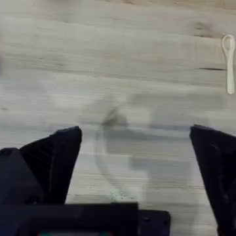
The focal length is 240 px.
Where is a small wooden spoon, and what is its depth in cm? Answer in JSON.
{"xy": [228, 62], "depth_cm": 45.4}
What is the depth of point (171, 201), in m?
0.457
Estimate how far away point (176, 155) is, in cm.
45.5
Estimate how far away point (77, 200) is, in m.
0.445
